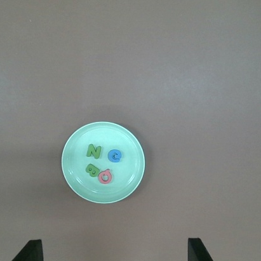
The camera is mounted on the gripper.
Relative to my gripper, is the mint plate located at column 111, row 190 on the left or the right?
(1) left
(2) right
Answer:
1
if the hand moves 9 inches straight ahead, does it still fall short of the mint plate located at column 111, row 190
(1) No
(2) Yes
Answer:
2
